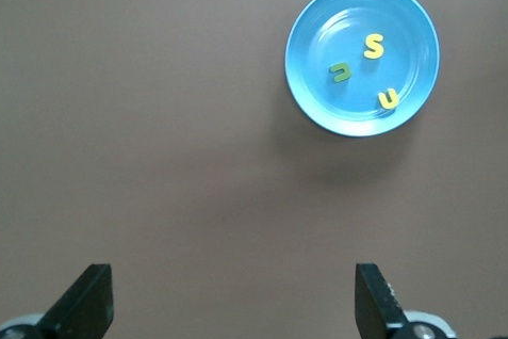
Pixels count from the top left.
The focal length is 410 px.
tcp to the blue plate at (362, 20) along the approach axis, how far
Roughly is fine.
385 millimetres.
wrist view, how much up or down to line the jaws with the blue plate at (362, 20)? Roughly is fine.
About 153 millimetres up.
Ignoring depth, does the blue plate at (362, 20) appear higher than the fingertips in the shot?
Yes.
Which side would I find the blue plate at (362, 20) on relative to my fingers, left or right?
Right, no doubt.
